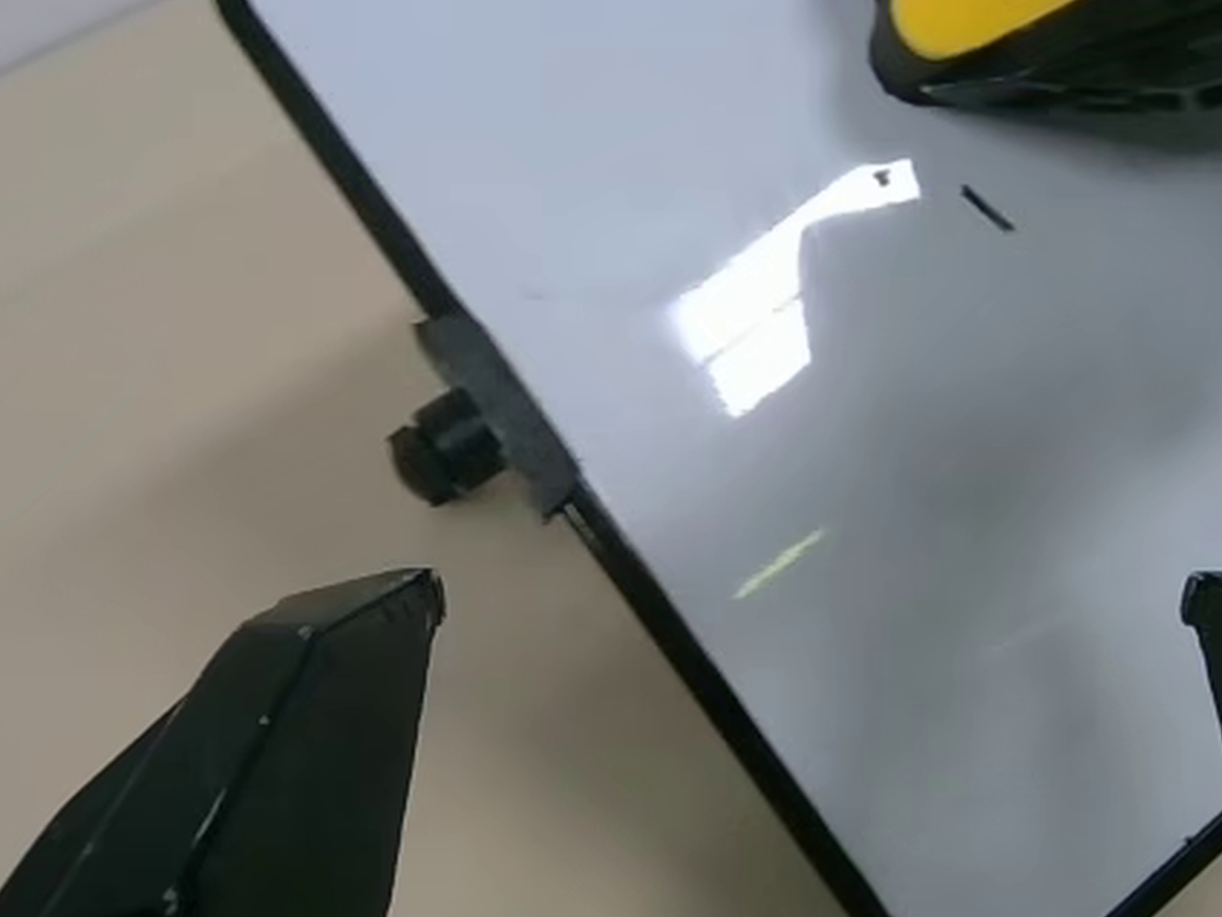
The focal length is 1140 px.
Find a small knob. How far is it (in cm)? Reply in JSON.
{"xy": [442, 436], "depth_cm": 14.6}
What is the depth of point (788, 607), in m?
0.16
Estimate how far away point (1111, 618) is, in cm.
16.9
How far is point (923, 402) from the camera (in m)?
0.17
